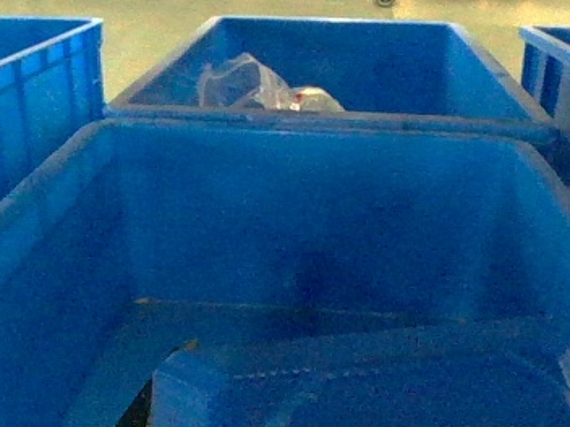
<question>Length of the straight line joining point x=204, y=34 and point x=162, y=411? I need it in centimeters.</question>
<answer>About 79.9 cm.</answer>
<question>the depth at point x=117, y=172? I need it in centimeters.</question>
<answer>The depth is 49.5 cm.</answer>
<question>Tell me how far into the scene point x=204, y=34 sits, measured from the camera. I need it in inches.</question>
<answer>Somewhere near 32.5 in.</answer>
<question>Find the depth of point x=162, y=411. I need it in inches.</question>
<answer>Point x=162, y=411 sits about 2.7 in away.</answer>
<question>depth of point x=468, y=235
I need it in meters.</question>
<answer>I'd say 0.489 m.</answer>
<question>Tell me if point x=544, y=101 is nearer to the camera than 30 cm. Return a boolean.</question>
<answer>False</answer>
